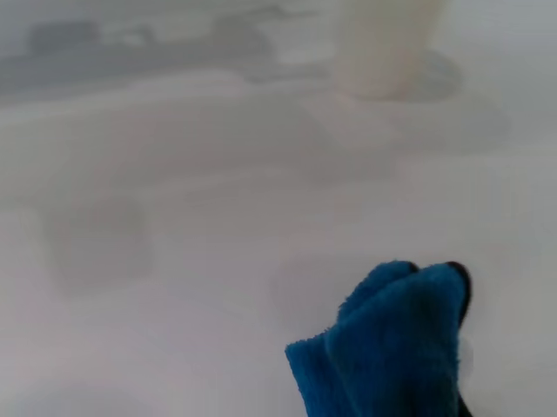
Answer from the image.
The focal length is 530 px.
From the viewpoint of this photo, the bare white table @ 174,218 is 0.28 m away.
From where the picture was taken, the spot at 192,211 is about 0.28 m away.
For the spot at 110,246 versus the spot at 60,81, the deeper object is the spot at 60,81.
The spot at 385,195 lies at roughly 0.29 m from the camera.
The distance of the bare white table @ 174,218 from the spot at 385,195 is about 0.12 m.
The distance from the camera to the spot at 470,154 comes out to 0.32 m.
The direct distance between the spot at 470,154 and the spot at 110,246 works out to 0.21 m.
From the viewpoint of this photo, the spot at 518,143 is 0.33 m away.
